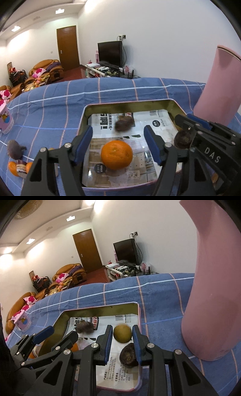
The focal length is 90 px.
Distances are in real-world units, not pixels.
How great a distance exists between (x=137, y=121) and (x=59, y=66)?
129.05 inches

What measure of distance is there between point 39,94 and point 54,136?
160mm

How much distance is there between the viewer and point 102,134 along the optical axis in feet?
0.567

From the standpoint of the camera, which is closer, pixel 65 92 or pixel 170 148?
pixel 170 148

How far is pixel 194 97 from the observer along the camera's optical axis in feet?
0.748

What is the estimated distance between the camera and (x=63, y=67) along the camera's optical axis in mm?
3343

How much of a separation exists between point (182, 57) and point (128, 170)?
3.462 feet

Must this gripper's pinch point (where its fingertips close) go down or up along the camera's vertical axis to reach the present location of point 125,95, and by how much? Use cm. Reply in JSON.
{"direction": "up", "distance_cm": 5.4}

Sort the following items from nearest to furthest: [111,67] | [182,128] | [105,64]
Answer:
1. [182,128]
2. [111,67]
3. [105,64]

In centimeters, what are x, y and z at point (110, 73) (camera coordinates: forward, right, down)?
(137.1, -11.4, -45.2)

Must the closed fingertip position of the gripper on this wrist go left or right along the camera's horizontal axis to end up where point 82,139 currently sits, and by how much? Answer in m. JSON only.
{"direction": "left", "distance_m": 0.035}

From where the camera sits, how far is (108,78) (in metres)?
0.241

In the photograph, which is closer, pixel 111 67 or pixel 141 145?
pixel 141 145

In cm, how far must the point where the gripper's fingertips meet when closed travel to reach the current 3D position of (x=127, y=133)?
5.5

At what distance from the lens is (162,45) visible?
829 millimetres

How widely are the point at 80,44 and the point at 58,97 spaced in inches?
155.17

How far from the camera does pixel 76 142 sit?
3.02 inches

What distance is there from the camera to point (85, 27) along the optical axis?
2212 mm

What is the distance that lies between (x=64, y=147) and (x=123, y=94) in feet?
0.586

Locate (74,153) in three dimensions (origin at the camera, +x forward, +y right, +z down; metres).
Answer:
(0.064, -0.038, 0.043)

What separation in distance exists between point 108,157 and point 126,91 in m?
0.157

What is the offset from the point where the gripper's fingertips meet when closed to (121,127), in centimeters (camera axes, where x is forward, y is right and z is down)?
(3.8, 0.7, 1.1)

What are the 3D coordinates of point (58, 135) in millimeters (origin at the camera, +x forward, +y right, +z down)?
(166, -131, 72)

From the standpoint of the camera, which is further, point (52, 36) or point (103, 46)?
point (52, 36)

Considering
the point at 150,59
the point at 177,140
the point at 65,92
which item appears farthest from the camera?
the point at 150,59

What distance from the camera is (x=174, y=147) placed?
6.5 cm

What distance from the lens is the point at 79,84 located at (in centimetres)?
22.9
